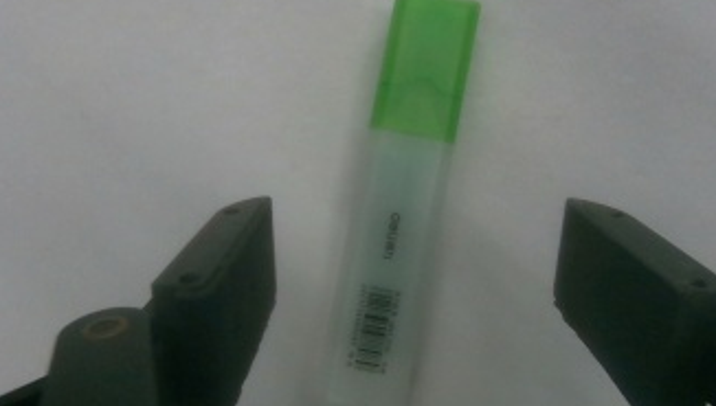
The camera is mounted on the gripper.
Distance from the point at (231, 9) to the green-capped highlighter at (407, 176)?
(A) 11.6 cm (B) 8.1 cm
B
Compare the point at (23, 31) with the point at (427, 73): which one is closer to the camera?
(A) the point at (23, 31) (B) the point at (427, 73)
B
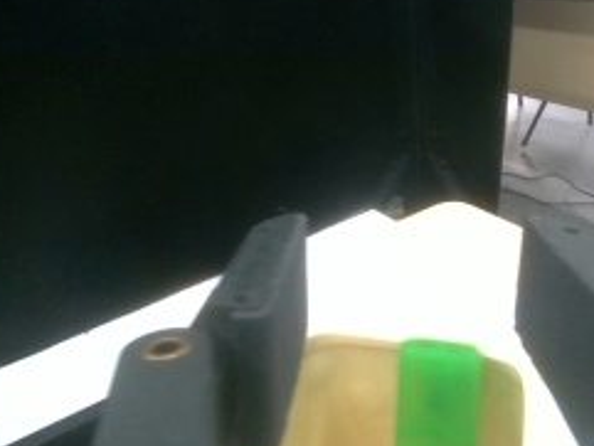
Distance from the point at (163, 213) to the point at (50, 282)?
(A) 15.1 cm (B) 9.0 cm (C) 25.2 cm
B
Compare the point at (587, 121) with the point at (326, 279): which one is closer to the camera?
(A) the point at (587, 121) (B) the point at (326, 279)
B
